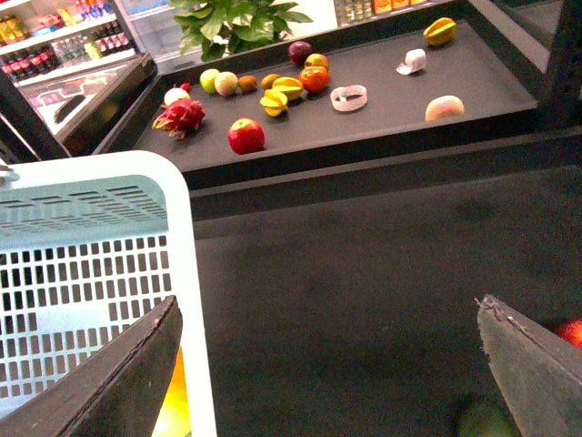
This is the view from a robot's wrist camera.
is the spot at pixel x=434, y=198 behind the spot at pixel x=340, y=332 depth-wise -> yes
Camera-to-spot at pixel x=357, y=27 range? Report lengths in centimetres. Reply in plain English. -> About 123.6 centimeters from the camera.
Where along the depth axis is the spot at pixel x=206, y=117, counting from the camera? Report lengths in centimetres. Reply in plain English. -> The spot at pixel x=206, y=117 sits about 115.6 centimeters away.
